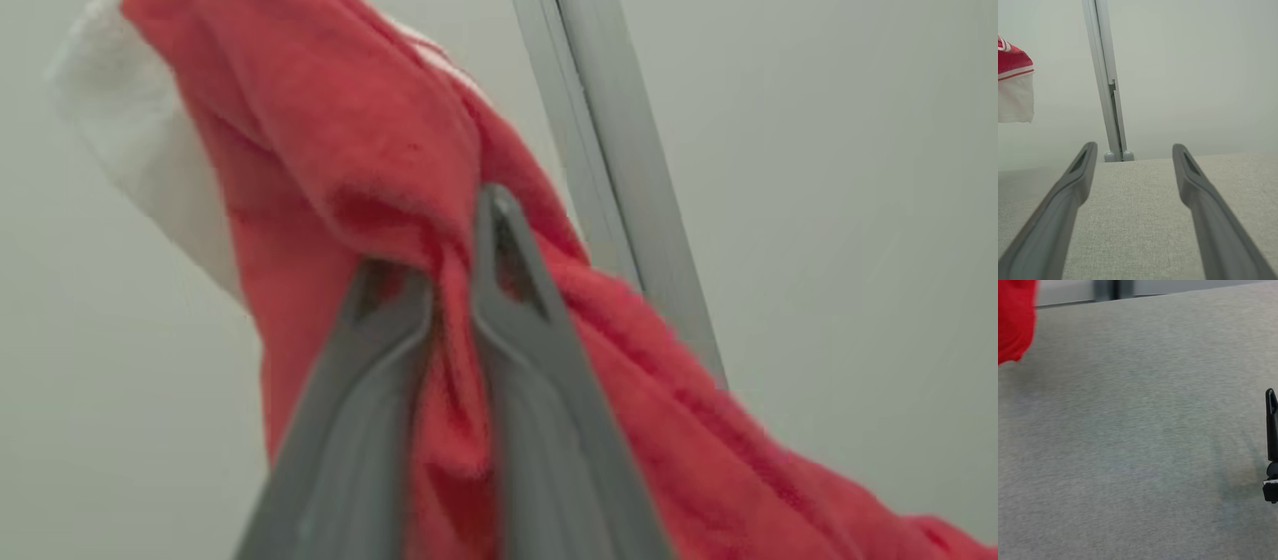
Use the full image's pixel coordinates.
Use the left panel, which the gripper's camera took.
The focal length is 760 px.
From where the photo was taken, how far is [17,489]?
1.399ft

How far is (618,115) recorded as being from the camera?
1.611 feet

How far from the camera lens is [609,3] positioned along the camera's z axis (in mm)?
489

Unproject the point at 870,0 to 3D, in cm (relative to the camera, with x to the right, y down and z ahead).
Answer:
(26.2, -19.6, 51.8)

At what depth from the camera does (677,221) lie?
50.7 cm

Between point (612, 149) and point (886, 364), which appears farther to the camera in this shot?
point (886, 364)

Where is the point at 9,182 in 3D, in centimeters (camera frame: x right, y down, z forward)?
(-27.8, -5.4, 40.8)

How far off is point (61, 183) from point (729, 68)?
424mm

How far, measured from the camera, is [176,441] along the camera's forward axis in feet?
1.455

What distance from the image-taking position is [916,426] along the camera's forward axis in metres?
0.561

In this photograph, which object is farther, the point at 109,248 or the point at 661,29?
the point at 661,29

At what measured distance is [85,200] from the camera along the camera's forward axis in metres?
0.419

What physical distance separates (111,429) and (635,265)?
330mm

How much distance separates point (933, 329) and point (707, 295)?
0.582ft

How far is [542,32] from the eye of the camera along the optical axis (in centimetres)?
48.3

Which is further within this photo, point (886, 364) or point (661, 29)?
point (886, 364)

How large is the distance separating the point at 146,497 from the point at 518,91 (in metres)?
0.328
